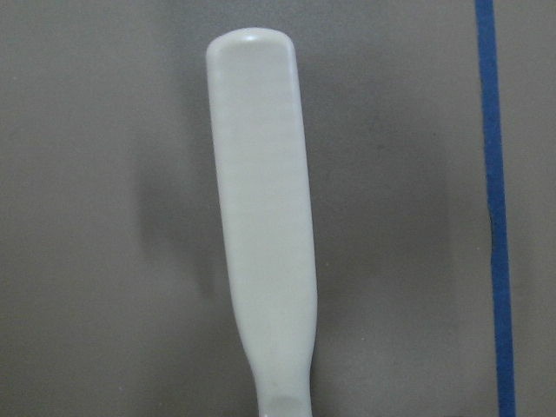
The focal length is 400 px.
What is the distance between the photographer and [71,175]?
23.1 centimetres

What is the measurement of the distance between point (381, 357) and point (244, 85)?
17.0cm

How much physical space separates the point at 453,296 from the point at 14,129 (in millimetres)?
269

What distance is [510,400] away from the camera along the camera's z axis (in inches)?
9.20

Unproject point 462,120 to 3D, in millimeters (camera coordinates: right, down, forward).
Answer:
(102, -48, 224)

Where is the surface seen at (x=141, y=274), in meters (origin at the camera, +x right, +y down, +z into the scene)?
(-0.080, 0.039, 0.234)

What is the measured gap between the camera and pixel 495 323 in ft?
0.758

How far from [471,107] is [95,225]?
22.3 cm

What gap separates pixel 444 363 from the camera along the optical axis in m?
0.234

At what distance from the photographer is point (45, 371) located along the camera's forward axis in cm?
23.9

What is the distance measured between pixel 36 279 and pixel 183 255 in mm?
88

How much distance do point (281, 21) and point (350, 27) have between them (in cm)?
3.8

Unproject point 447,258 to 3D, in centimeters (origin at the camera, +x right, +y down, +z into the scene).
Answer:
(9.6, 2.9, 23.0)

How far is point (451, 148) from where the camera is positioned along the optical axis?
0.738ft

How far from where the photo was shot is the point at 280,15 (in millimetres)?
222

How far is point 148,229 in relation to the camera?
232 mm

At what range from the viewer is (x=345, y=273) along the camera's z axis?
23.1cm

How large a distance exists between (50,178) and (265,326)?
0.153m
